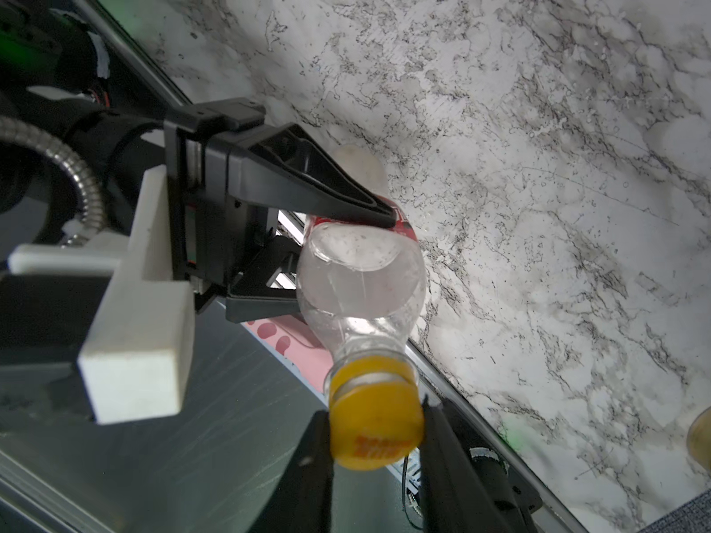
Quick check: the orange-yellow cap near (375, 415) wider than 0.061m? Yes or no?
no

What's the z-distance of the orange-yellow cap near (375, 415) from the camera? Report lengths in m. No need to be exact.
0.08m

